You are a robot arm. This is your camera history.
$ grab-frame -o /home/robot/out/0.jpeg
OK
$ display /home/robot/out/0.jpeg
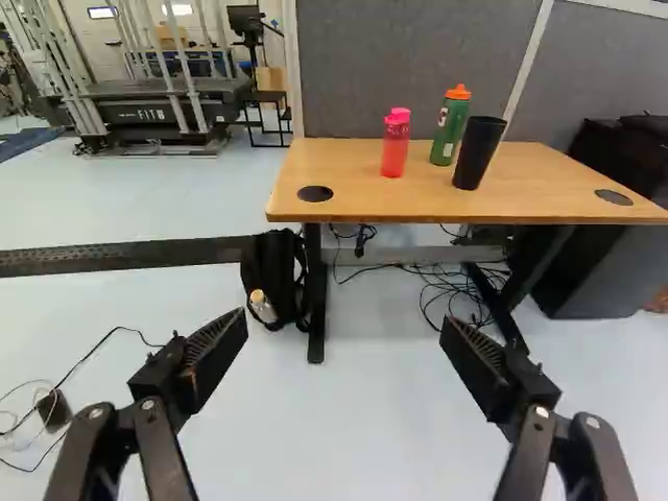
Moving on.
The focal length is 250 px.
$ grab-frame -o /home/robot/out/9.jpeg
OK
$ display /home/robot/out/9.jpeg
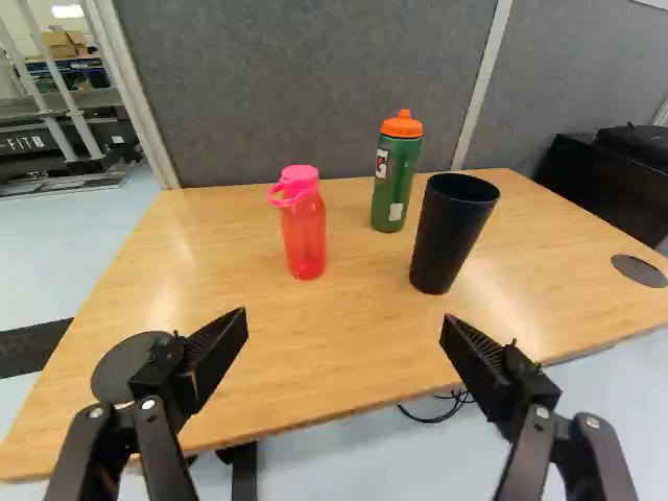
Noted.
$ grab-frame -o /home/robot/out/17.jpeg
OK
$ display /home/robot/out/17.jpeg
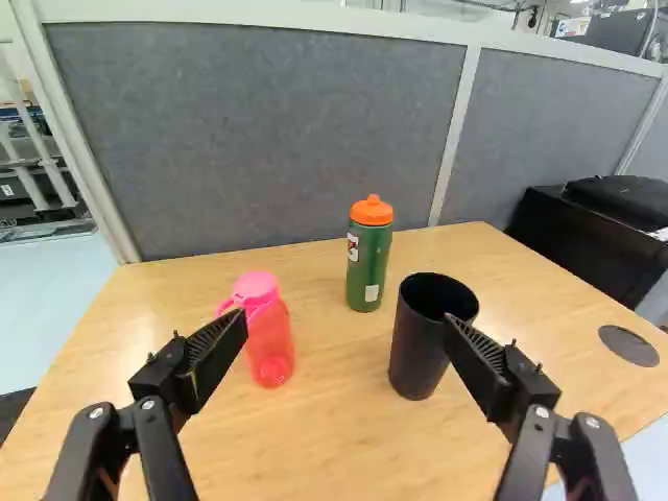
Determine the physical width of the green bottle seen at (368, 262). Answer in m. 0.071 m
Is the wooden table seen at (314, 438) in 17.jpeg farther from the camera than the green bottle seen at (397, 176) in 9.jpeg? No
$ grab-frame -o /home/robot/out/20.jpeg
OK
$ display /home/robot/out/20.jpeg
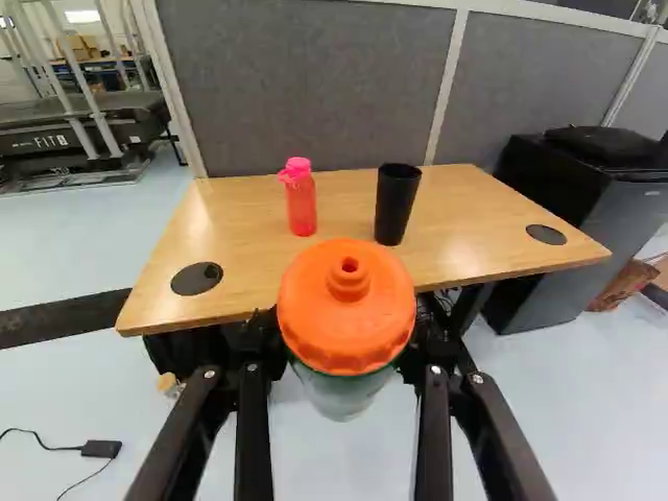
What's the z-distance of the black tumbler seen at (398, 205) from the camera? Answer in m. 0.512 m
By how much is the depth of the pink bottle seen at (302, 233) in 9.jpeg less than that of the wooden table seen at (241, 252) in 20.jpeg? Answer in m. 0.191 m
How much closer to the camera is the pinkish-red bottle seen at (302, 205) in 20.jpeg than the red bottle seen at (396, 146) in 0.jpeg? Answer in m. 0.117 m
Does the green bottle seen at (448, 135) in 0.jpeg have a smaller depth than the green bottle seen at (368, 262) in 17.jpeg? No
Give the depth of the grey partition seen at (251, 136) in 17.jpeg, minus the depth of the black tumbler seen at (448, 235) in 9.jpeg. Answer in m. 0.230 m
